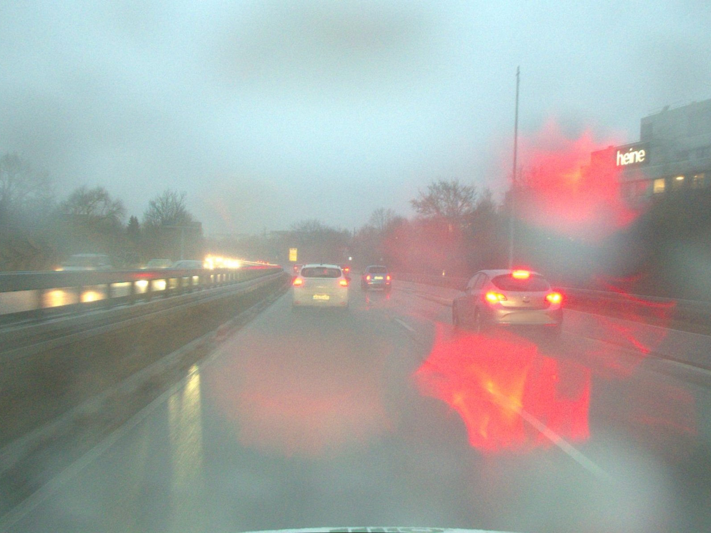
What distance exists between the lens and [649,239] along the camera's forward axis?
27468 mm

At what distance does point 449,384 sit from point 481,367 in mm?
4965

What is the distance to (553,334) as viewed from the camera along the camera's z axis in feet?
46.8

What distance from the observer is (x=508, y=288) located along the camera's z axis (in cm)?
1437

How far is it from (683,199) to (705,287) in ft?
13.3

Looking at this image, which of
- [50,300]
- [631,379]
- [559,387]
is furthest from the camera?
[559,387]

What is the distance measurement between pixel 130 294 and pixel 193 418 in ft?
20.1

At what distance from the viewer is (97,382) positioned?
8.21 m

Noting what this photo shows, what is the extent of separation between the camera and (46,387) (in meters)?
7.92

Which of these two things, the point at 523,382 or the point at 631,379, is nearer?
the point at 631,379

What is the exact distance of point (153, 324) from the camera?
545 inches

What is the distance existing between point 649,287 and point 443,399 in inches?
850

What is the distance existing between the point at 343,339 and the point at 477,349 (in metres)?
6.78

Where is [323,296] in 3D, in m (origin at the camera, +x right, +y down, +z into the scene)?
(-0.90, 0.81, 20.47)

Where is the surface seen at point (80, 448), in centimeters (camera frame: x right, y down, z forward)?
(-230, 145, 598)

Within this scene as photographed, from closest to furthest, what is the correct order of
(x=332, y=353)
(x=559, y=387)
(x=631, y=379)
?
1. (x=631, y=379)
2. (x=559, y=387)
3. (x=332, y=353)

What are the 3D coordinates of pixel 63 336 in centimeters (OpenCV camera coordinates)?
(-337, 77, 825)

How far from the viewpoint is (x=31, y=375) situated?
849 centimetres

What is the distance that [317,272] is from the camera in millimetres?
20453

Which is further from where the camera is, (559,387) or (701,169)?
(701,169)

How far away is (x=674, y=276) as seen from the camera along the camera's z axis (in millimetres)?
25374

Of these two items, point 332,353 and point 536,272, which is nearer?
point 536,272

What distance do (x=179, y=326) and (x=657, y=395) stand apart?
10138mm
